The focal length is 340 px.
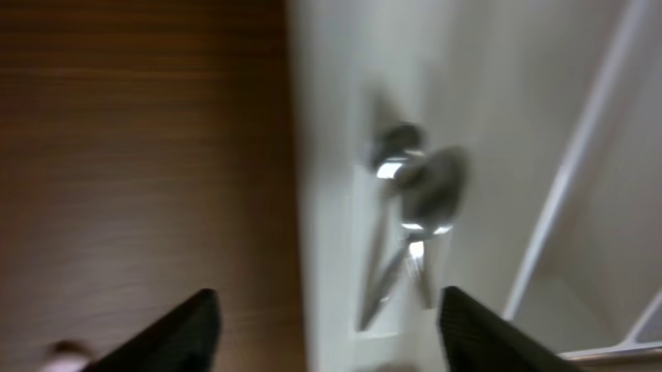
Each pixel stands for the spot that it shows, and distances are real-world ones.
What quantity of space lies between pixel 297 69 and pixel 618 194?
17.9 cm

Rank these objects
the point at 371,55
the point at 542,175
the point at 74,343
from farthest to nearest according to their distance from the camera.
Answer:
the point at 74,343
the point at 542,175
the point at 371,55

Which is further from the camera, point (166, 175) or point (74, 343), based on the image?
point (74, 343)

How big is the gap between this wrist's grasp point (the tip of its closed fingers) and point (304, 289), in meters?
0.114

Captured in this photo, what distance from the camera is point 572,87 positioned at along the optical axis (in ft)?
0.519

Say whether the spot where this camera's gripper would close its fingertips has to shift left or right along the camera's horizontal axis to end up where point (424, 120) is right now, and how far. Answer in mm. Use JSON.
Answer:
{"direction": "right", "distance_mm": 45}

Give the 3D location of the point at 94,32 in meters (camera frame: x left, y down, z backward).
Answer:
(0.089, -0.058, -0.125)

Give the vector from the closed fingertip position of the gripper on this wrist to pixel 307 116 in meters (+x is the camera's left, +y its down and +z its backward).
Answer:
(0.010, -0.065, -0.055)

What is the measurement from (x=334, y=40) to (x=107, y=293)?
0.598 ft

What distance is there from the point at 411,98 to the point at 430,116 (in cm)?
1.4

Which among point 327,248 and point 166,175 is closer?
point 166,175

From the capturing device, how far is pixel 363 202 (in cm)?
17.7

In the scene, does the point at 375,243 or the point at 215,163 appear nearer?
the point at 215,163

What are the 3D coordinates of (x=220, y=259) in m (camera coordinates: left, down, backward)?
(0.062, 0.040, -0.185)

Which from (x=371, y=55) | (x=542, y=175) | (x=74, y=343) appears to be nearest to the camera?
(x=371, y=55)

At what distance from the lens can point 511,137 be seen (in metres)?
0.168

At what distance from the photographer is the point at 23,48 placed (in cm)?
12.5

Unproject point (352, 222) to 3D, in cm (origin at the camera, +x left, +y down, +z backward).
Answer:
(-1.1, 1.9, -18.3)

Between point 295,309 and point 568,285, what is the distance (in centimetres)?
17.5

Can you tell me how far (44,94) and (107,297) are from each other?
11.4 centimetres

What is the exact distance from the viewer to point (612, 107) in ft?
0.545

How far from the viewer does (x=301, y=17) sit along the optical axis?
0.130m

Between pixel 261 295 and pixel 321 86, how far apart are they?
12.8cm

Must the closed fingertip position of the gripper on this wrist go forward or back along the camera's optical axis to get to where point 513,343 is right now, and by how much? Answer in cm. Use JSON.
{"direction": "back", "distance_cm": 3.3}

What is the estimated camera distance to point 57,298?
0.604 ft

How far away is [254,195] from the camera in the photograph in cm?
16.8

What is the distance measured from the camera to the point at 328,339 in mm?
229
